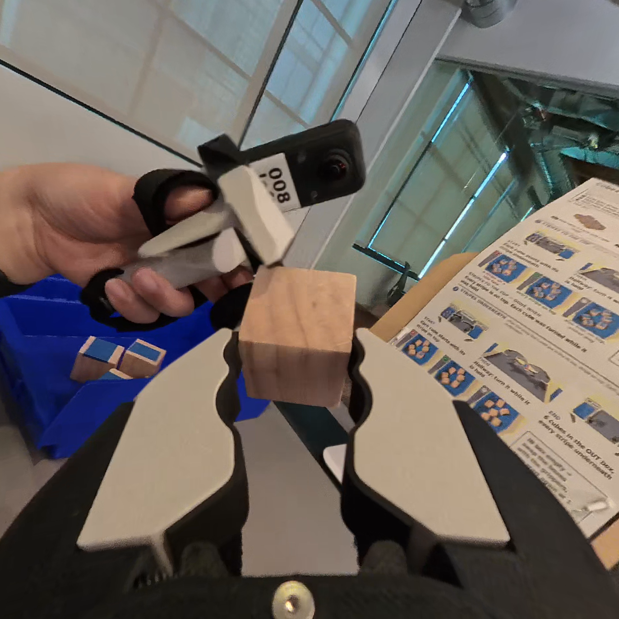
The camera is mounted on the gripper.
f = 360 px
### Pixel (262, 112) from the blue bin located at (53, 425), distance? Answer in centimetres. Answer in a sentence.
Taking depth into account, pixel (262, 112) and the blue bin located at (53, 425) are 321.1cm apart.

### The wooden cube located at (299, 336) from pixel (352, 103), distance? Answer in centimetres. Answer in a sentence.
Taking depth into account, the wooden cube located at (299, 336) and pixel (352, 103) are 372.4cm apart.

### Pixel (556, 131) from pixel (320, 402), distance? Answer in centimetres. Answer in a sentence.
Taking depth into account, pixel (556, 131) and pixel (320, 402) are 479.2cm apart.

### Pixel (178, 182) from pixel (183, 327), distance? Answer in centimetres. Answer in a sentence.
Taking depth into account, pixel (178, 182) and pixel (183, 327) are 43.6cm apart.

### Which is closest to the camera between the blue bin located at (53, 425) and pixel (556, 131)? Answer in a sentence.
Between the blue bin located at (53, 425) and pixel (556, 131), the one closer to the camera is the blue bin located at (53, 425).

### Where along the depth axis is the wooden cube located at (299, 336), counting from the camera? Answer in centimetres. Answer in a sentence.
In camera coordinates, the wooden cube located at (299, 336) has a depth of 12.4cm.

